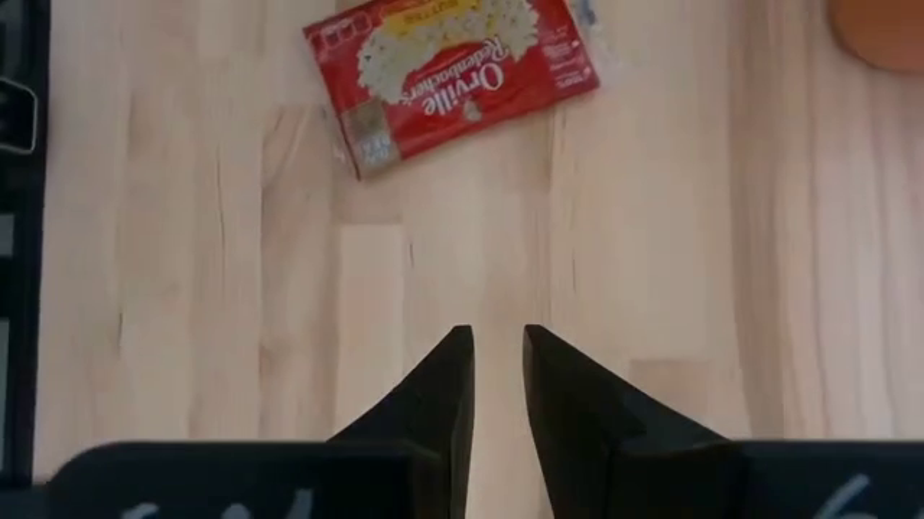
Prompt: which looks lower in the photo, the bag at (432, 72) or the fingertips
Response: The fingertips are lower in the photo.

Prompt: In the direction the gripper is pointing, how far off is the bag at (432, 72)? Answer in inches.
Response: Still 8.6 inches.

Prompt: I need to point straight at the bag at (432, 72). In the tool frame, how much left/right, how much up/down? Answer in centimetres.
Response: You'd move 2.7 centimetres to the left and 6.4 centimetres up.

